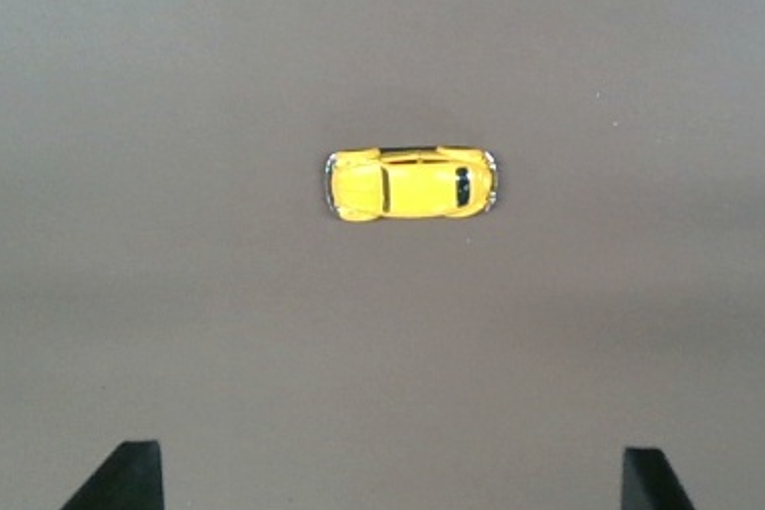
how wide would u say the yellow beetle car is
4.5 centimetres

How big is the yellow beetle car along its longest side?
11.1 centimetres

Tell me how far into the scene the yellow beetle car sits, measured from the camera.
49.7 centimetres

